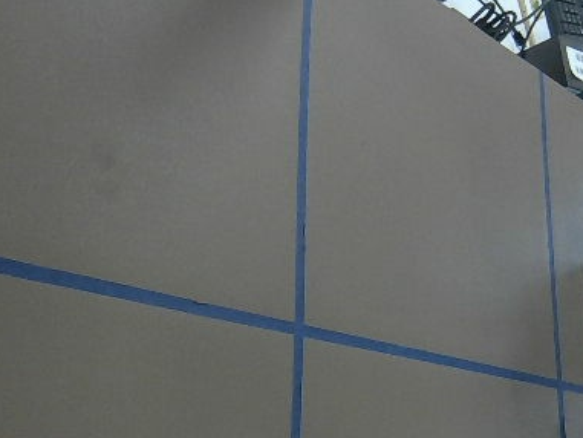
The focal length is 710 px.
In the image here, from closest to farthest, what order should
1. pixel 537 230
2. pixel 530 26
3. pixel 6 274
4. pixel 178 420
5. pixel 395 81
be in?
pixel 6 274, pixel 178 420, pixel 395 81, pixel 537 230, pixel 530 26

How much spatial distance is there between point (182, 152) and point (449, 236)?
0.317 m

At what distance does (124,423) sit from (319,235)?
0.772 ft

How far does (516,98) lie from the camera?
0.879 metres

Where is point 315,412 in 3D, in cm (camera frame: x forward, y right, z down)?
(55.0, 1.9, 15.2)

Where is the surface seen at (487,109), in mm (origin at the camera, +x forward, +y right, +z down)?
(827, 221, -123)

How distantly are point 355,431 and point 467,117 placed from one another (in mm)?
386

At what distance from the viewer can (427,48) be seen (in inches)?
30.45

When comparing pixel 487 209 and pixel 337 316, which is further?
pixel 487 209

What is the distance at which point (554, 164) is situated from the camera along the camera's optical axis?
2.979 feet

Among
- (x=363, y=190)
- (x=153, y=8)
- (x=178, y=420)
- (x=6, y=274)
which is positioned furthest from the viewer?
(x=363, y=190)

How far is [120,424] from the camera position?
438 millimetres

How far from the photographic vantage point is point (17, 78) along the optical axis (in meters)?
0.451

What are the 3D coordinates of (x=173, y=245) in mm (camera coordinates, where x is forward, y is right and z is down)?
(499, -83, 19)

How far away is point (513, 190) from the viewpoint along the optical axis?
82.6 centimetres

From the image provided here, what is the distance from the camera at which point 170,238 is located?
0.499m

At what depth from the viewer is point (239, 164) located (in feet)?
1.831

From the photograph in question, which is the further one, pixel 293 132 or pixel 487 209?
pixel 487 209

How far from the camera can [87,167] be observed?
18.46 inches

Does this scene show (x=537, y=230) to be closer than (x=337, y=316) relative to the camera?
No

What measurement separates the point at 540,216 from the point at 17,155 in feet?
2.049

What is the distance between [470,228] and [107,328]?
1.420 ft

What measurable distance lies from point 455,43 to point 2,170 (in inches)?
21.63
